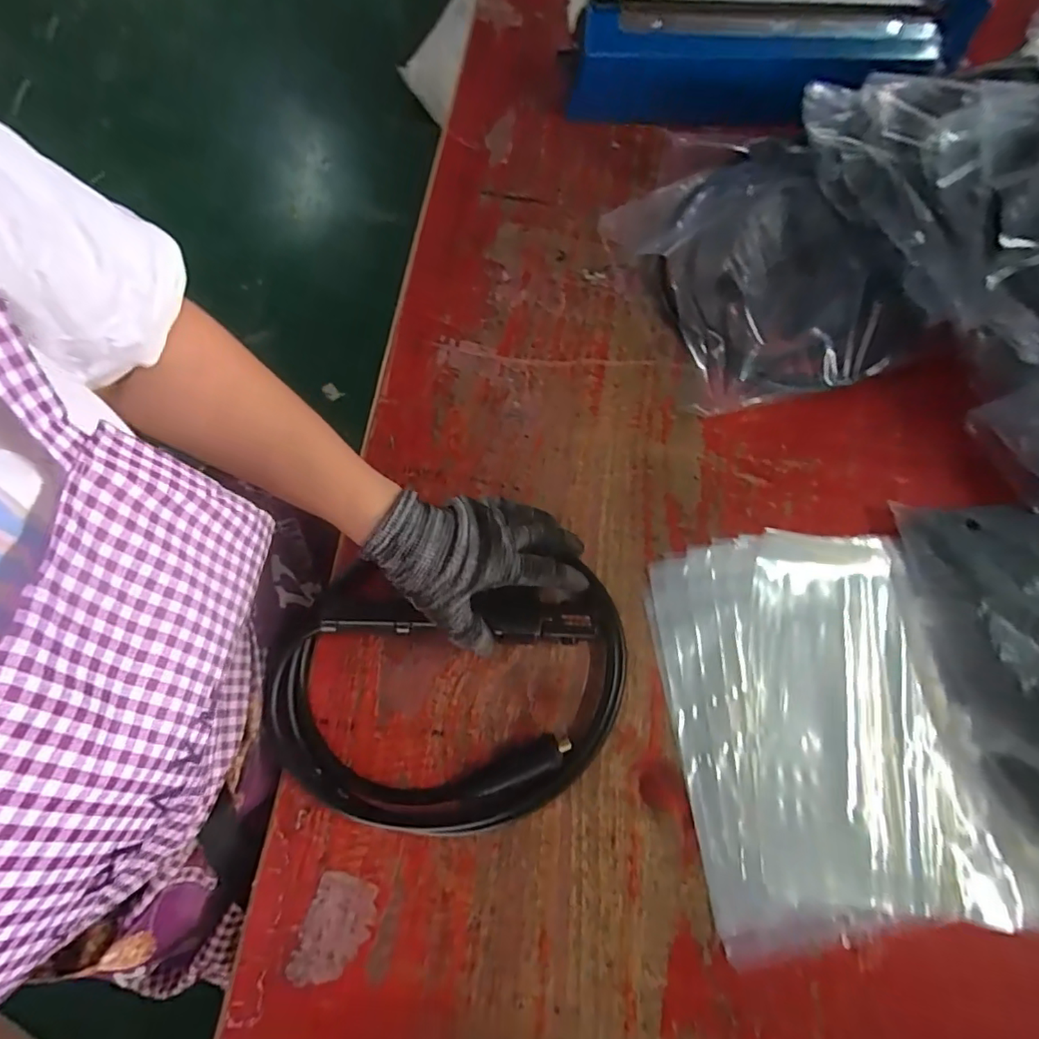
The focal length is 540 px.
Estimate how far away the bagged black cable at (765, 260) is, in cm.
49.6
